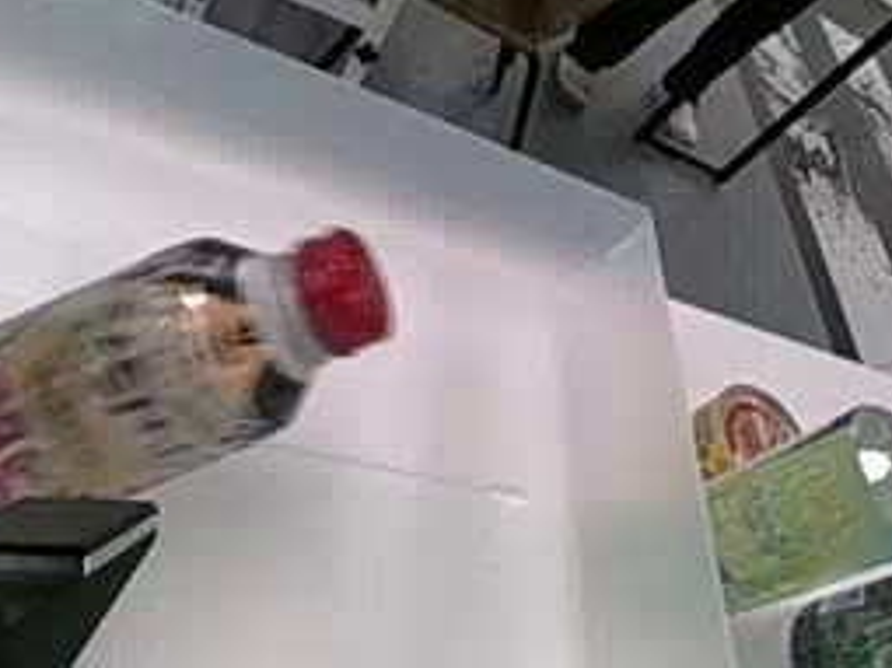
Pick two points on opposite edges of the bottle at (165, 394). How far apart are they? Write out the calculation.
True size ≈ 6.0 cm
Opposite edges: (115, 274), (196, 467)
Size in pixels = √((196 - 115)² + (467 - 274)²) = 209 px
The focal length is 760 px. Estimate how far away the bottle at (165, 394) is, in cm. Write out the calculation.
Depth = focal length × true size / size in pixels = 760 × 6.0 / 209 = 21.8 cm
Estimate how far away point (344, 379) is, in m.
0.346
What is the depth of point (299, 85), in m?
0.331
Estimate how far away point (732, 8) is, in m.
2.076
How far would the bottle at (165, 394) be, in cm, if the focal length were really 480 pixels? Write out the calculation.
Depth = focal length × true size / size in pixels = 480 × 6.0 / 209 = 13.8 cm
